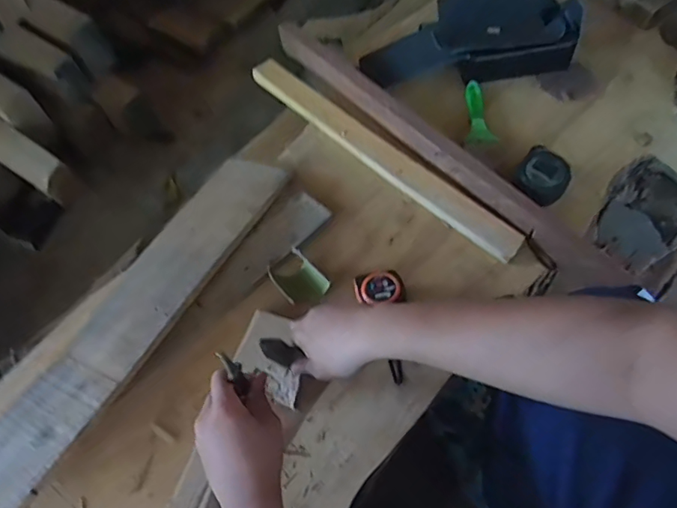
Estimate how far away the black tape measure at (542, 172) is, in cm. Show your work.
Edge pixels: (521, 160), (564, 193)
Real span: about 7.9 cm
Apparent span = sqrt((564 - 521)^2 + (193 - 160)^2) = 54 px
Focal length: about 510 px
Distance = focal length * real span / apparent span = 510 * 7.9 / 54 = 74.6 cm
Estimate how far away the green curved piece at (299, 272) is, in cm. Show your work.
Edge pixels: (281, 258), (318, 301)
Real span: about 8.0 cm
Apparent span = sqrt((318 - 281)^2 + (301 - 258)^2) = 57 px
Distance = focal length * real span / apparent span = 510 * 8.0 / 57 = 71.6 cm
